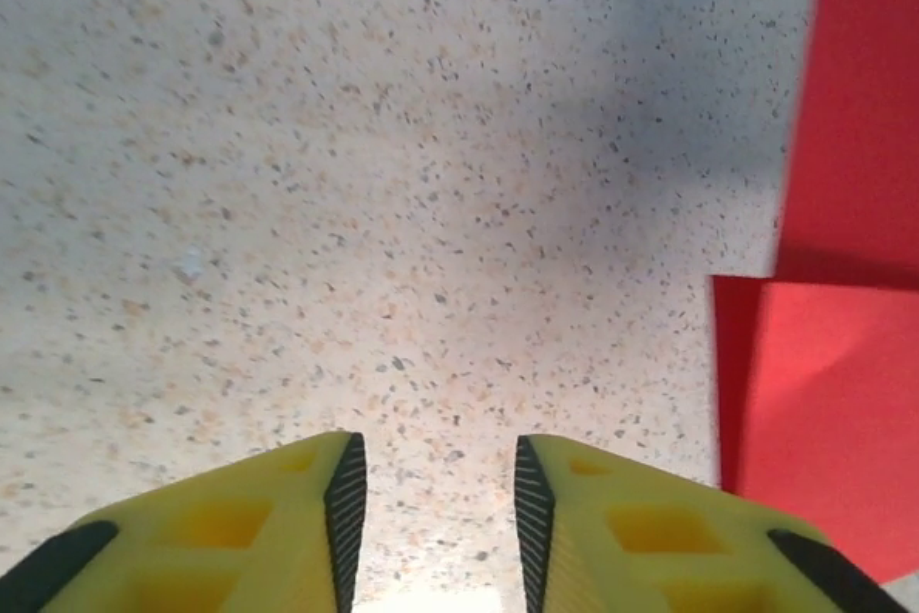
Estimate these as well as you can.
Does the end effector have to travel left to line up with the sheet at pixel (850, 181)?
no
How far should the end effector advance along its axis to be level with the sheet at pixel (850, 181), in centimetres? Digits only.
5.4
